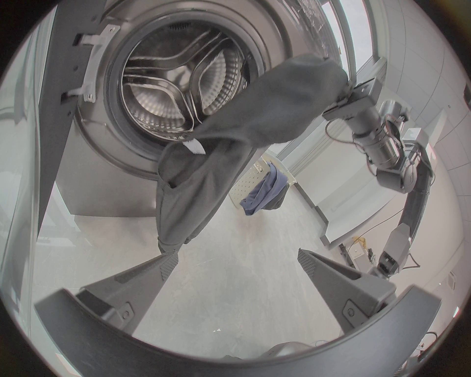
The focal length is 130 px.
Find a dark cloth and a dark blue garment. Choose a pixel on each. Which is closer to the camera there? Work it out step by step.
Dark cloth: pixel (275, 203), depth ≈ 82.9 cm
Dark blue garment: pixel (268, 187), depth ≈ 61.9 cm
Depths: 61.9 < 82.9
Closer: dark blue garment
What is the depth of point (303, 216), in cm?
156.2
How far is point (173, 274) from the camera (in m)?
0.363
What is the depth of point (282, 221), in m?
1.114
